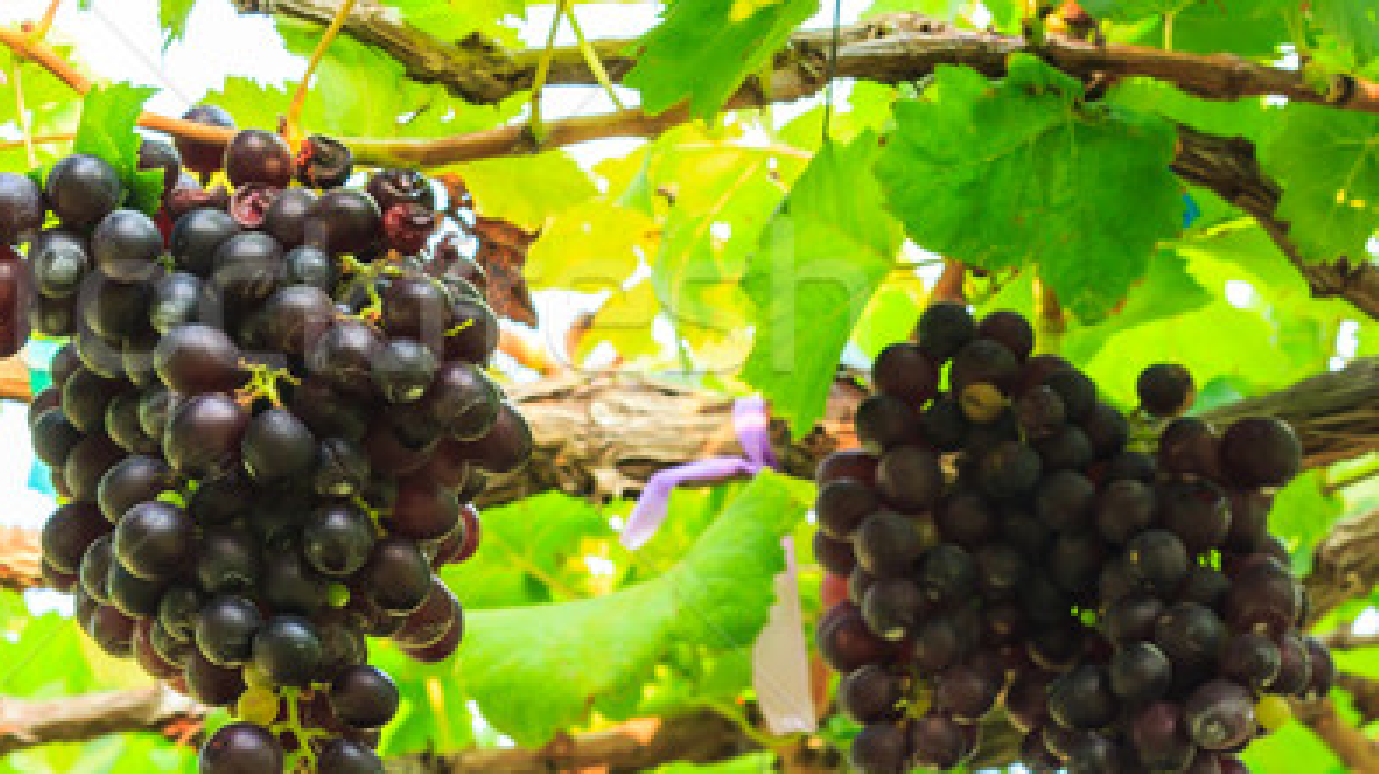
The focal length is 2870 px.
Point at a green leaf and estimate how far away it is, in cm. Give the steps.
Pixel: (628, 621)
Opposite edges: (481, 702), (799, 516)
Size in pixels = sqrt((799 - 481)^2 + (702 - 516)^2) = 368 px
Real size: about 11.8 cm
Distance from the camera = focal length * real size / size in pixels = 2870 * 11.8 / 368 = 92.0 cm
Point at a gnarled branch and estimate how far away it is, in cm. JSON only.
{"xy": [502, 64], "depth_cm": 87.8}
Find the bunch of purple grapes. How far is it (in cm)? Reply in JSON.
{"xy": [243, 425], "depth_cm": 67.2}
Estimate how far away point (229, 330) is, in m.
0.69
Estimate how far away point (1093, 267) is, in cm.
89.4
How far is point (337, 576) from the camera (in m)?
0.68
